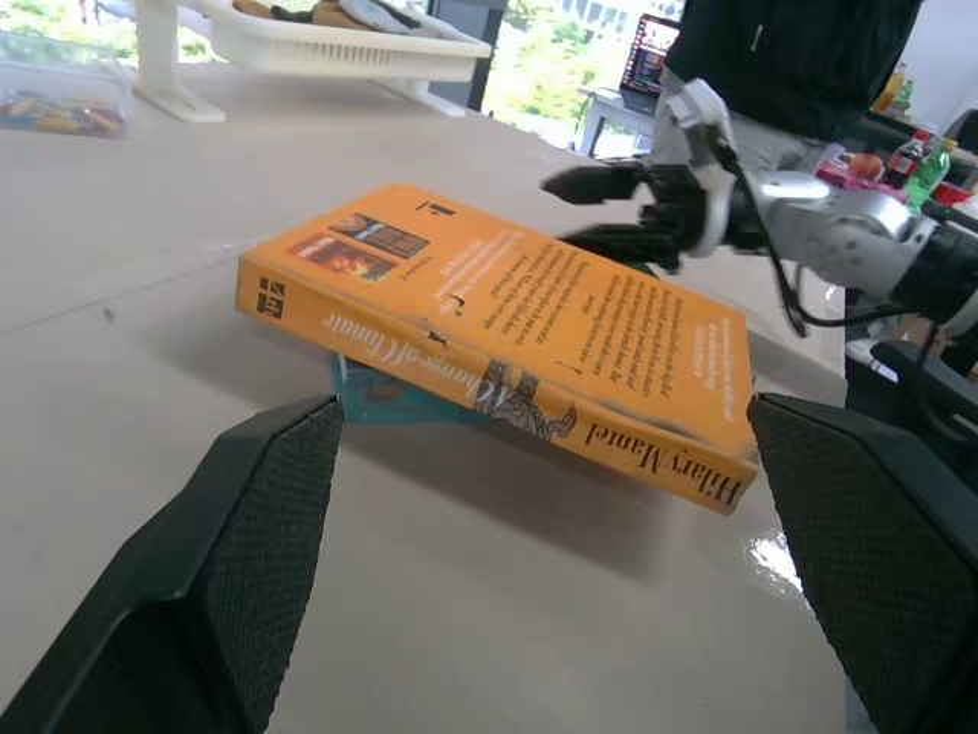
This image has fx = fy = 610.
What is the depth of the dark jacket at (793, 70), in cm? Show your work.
Physical size ~ 35.7 cm
Opposite edges: (673, 70), (891, 70)
Size in pixels = 891 - 673 = 218 px
Distance = focal length * physical size / size in pixels = 610 * 35.7 / 218 = 99.9 cm
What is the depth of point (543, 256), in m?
0.343
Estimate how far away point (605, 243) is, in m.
0.402
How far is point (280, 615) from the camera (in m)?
0.074
